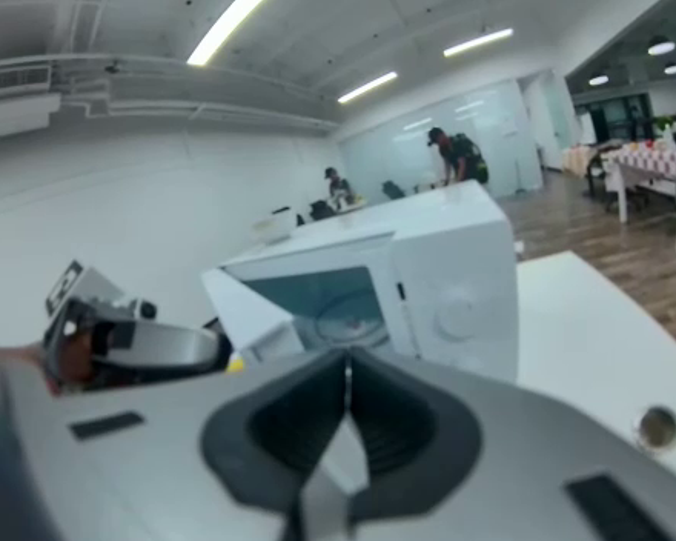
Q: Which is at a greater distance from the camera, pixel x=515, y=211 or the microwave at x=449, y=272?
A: Pixel x=515, y=211.
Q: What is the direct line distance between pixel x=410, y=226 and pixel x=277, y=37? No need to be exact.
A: About 14 feet.
